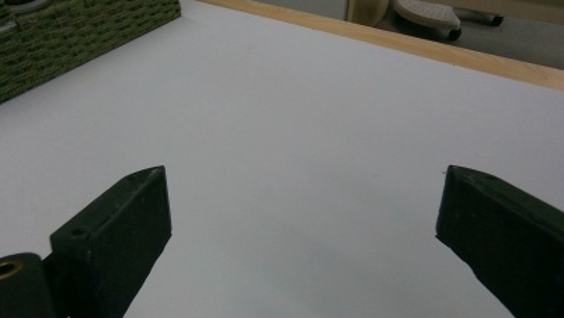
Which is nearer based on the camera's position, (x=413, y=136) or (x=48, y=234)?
(x=48, y=234)

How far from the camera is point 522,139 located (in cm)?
28.6

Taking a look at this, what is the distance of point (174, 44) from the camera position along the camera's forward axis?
43.8cm

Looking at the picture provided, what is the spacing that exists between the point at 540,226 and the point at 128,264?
3.60 inches

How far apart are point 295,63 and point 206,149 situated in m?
0.176

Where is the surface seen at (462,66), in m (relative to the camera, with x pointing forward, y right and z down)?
(0.404, 0.237, -0.122)

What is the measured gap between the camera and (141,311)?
18.8 cm

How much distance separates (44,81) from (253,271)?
1.199 ft

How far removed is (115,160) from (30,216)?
77 millimetres

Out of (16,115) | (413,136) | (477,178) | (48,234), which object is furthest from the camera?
(16,115)

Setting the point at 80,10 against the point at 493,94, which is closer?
the point at 493,94

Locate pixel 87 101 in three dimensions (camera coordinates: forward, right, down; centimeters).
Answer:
(34.6, -22.5, -6.7)

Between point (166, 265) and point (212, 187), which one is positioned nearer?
point (166, 265)

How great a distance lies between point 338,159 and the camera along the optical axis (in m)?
0.275

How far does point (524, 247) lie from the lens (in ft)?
0.223

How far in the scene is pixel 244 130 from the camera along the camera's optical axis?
30.4cm

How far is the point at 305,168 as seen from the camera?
26.8 cm

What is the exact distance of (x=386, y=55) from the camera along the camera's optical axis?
39.8cm

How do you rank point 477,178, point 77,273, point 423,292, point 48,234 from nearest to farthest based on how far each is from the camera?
point 77,273 → point 477,178 → point 423,292 → point 48,234

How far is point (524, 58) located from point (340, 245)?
1.781 metres

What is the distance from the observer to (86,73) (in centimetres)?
38.9

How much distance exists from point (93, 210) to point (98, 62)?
0.420 meters

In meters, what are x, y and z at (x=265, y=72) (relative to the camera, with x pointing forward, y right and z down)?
(0.378, -0.020, -0.108)
